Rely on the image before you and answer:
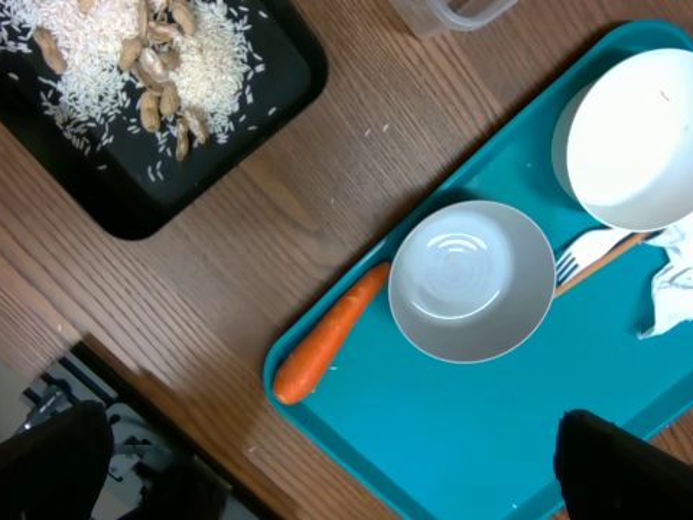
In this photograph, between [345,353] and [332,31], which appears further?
[345,353]

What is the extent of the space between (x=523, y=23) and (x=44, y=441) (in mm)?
370

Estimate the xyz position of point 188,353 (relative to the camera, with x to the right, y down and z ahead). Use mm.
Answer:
(-128, 75, 374)

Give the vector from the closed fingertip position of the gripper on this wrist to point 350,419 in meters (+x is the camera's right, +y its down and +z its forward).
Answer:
(0.006, 0.103, 0.307)

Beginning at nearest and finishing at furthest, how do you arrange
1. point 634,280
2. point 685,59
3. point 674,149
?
1. point 685,59
2. point 674,149
3. point 634,280

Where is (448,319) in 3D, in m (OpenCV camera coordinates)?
(0.082, 0.048, 0.381)

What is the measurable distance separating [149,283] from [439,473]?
11.87 inches

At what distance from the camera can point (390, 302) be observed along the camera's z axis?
1.142 feet

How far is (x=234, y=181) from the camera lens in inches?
13.50

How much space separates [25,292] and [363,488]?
1.071 feet

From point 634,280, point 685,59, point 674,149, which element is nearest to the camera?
point 685,59

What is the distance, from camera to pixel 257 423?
39.7 centimetres

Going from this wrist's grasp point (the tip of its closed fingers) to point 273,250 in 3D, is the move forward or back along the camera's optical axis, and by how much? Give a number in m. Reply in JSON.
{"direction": "forward", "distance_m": 0.264}

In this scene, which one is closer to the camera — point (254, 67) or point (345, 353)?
point (254, 67)

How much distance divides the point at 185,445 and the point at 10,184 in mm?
242

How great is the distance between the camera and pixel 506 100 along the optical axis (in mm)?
347

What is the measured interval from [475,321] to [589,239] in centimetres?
11.0

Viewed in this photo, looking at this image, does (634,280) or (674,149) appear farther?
(634,280)

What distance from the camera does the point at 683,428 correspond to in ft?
1.442

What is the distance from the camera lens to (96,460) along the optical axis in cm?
8.9

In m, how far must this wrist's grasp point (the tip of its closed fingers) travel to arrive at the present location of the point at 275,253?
0.273

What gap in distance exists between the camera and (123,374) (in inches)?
14.76

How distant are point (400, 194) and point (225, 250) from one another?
0.457 ft

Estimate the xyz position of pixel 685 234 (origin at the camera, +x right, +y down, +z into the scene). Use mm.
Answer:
(266, -20, 371)

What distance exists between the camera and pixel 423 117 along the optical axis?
1.130 ft

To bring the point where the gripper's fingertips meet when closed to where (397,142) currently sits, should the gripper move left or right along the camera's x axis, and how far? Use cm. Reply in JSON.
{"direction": "right", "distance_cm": 4.1}

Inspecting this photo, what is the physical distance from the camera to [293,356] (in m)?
0.363
